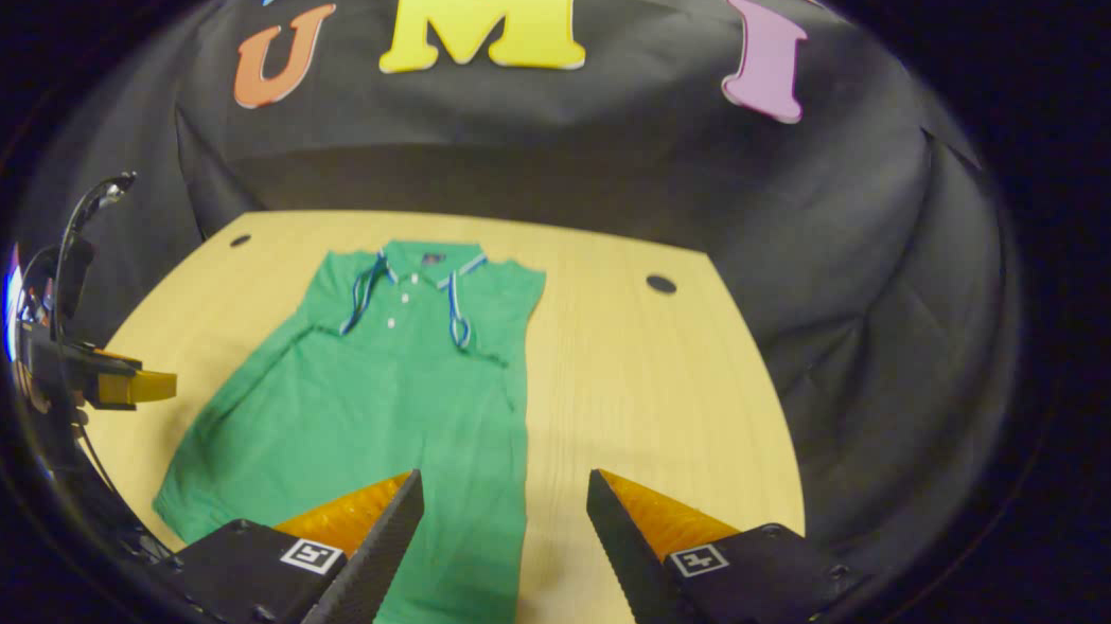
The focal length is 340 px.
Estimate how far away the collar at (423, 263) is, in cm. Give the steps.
Actual size ≈ 14.4 cm
Edges: (386, 262), (478, 266)
Size in the image = sqrt((478 - 386)^2 + (266 - 262)^2) = 92 px
Depth = focal length * actual size / size in the image = 340 * 14.4 / 92 = 53.2 cm
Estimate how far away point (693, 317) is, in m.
0.472
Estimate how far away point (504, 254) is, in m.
0.557
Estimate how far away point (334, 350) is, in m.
0.349
